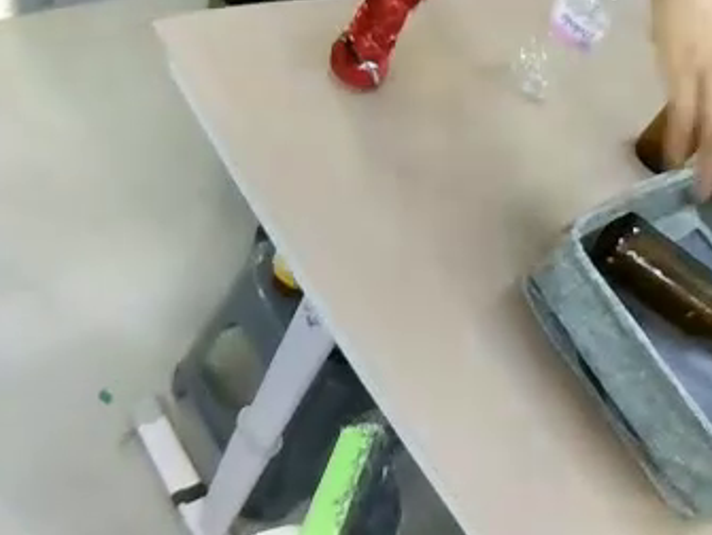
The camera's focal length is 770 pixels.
- the red can near (390,13) camera range: 0.585 m
- estimated depth of the spot at (107,243): 1.475 m
- the spot at (107,243) → the spot at (181,311) length: 0.205 m
- the spot at (181,311) camera distance: 1.452 m
- line length the spot at (594,58) to the red can near (390,13): 0.330 m
